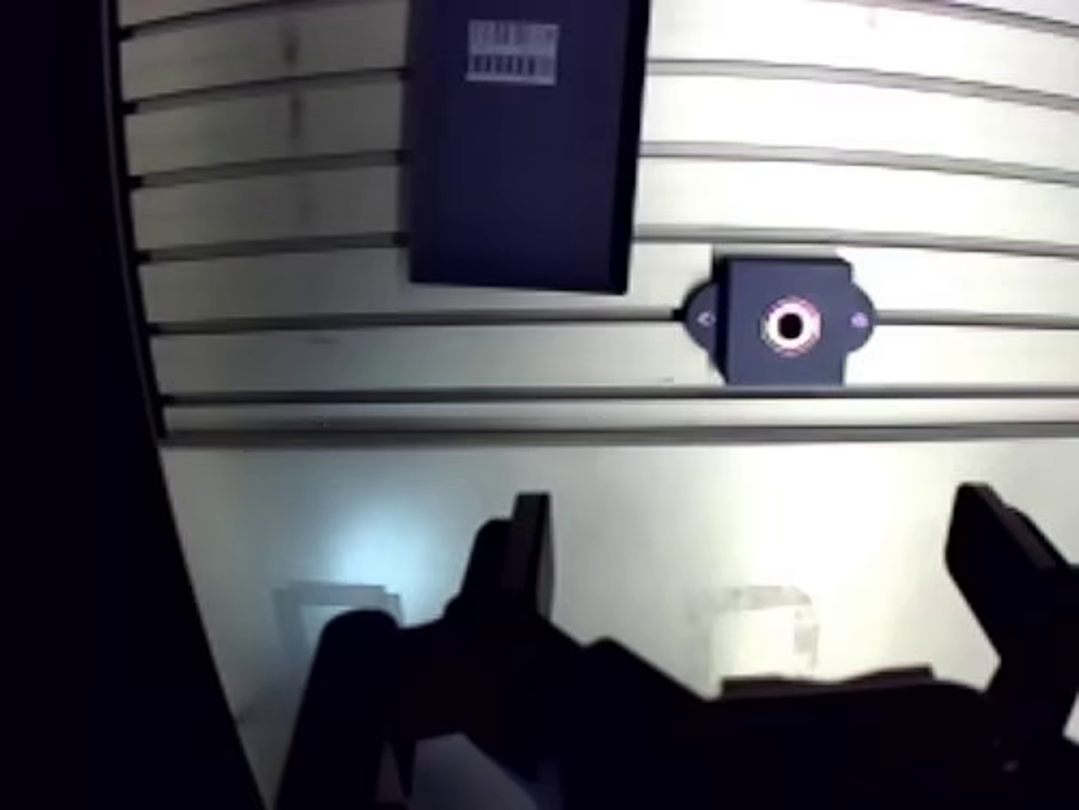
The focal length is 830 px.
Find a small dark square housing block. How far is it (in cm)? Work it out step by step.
Position in the image: (752, 360)
Opposite edges: (776, 255), (776, 386)
Apparent span = 386 - 255 = 131 px
Physical span ≈ 7.9 cm
Distance from the camera = focal length × physical span / apparent span = 830 × 7.9 / 131 = 50.1 cm
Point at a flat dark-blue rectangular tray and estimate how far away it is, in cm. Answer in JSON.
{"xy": [517, 171], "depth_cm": 45.9}
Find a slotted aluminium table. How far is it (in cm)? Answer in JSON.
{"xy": [991, 214], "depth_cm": 47.8}
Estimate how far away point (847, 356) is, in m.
0.48
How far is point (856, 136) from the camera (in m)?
0.46
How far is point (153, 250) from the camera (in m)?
0.48
